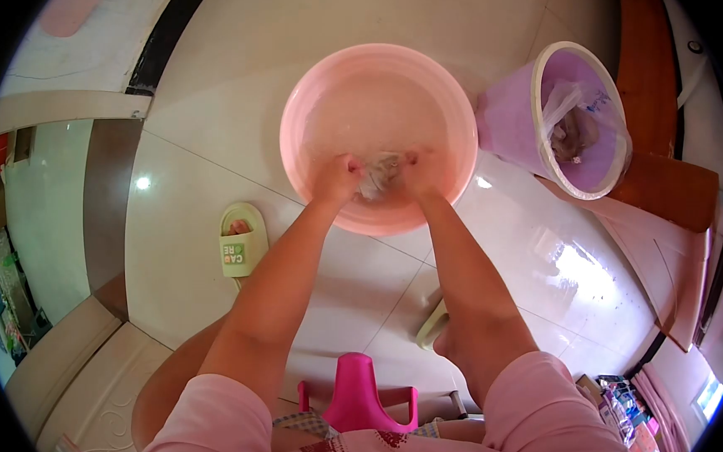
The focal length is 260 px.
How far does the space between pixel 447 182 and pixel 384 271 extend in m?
0.244

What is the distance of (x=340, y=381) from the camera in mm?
559

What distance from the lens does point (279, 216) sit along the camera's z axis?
0.514 metres

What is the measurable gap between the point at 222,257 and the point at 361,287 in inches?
12.57

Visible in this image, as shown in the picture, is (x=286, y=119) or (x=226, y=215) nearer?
(x=286, y=119)

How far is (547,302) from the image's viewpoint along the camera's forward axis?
2.170 ft

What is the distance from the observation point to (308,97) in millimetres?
379

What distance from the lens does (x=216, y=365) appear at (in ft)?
0.615

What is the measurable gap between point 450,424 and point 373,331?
0.323 m

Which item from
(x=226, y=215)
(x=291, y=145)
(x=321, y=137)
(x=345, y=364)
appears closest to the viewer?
(x=291, y=145)

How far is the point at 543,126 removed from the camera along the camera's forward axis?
22.8 cm

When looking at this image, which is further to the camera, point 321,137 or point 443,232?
point 321,137

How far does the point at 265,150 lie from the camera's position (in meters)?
0.494

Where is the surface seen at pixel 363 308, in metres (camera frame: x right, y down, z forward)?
(0.004, 0.198, 0.597)

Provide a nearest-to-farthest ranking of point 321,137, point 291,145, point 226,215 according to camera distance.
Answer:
point 291,145 → point 321,137 → point 226,215

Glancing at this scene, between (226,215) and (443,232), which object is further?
(226,215)

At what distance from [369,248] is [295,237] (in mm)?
277

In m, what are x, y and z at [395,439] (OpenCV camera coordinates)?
(0.033, 0.211, 0.188)

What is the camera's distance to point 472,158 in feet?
1.295

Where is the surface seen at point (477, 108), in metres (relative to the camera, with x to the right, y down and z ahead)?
(0.244, -0.252, 0.463)

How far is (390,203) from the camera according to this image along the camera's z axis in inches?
18.66

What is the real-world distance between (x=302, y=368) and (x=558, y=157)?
821mm

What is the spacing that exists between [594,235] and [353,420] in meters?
0.835
